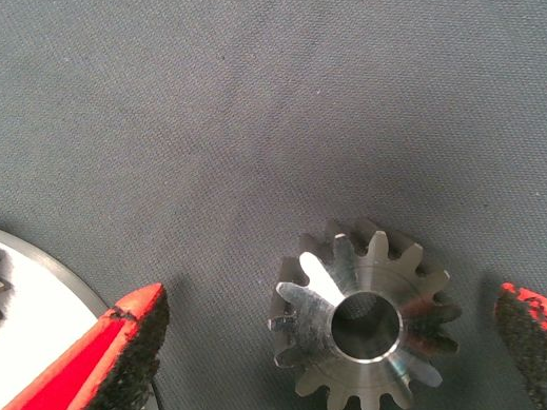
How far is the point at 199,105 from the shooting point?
4.27 inches

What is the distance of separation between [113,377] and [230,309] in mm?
44

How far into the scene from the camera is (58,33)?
108mm

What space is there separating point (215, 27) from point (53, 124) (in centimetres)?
5.1

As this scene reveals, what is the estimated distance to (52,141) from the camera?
4.39 inches

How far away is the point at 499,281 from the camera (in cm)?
10.9

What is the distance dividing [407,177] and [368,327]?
40 millimetres

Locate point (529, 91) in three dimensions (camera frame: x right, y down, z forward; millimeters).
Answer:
(68, -30, 102)

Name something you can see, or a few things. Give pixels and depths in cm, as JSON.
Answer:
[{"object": "smaller gear", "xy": [363, 320], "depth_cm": 10.2}]

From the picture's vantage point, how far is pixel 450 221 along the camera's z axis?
108 mm

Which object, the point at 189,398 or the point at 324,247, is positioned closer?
the point at 324,247

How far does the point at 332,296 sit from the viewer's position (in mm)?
86

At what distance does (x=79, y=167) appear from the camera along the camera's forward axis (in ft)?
0.369

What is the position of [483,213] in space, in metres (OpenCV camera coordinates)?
(0.057, 0.002, 0.107)

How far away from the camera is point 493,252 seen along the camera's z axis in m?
0.108

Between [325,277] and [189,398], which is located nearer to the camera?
[325,277]

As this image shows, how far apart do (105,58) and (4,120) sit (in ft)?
0.106
